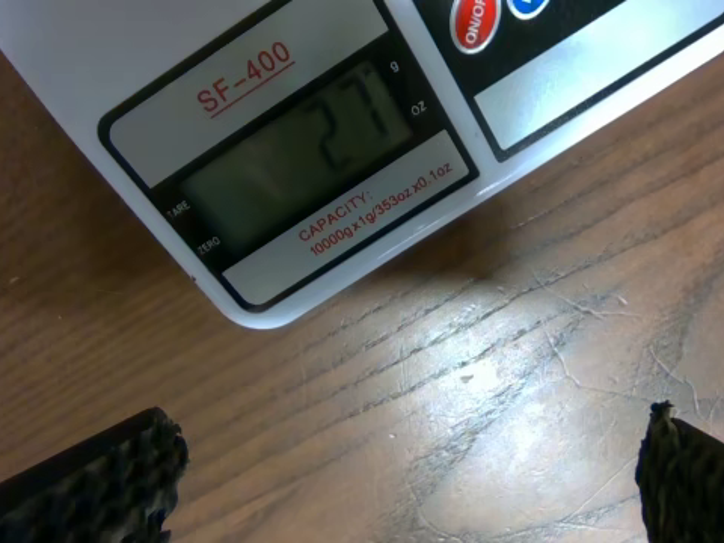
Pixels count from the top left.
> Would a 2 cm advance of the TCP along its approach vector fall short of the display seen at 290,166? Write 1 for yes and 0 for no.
1
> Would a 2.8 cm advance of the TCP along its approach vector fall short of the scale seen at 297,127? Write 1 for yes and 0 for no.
1
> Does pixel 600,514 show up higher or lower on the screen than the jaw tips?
lower
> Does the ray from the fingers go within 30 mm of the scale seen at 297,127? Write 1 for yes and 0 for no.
0
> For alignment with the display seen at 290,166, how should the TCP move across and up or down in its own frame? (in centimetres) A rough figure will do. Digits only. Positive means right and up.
(-3, 4)
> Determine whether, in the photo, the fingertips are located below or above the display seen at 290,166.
below
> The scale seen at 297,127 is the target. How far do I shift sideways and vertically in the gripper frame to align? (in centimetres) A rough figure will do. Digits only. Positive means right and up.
(-3, 5)
